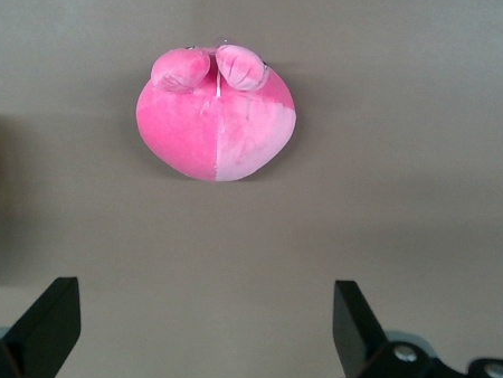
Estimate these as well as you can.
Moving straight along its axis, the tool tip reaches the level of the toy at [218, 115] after 29.5 cm.
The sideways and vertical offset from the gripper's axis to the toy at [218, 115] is 0.9 cm to the left and 4.5 cm up.
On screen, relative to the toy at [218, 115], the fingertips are lower.
